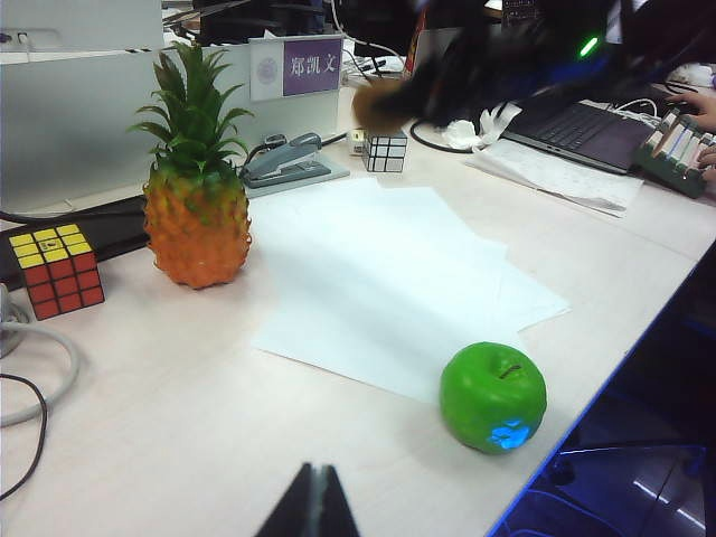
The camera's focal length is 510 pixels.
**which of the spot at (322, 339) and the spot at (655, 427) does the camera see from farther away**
The spot at (655, 427)

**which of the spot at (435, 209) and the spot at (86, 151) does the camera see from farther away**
The spot at (435, 209)

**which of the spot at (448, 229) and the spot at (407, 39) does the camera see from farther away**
The spot at (407, 39)

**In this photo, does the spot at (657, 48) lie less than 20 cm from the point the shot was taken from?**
No

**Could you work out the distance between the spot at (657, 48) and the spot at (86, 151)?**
61.3 cm

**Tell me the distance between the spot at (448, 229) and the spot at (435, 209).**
5.8 cm

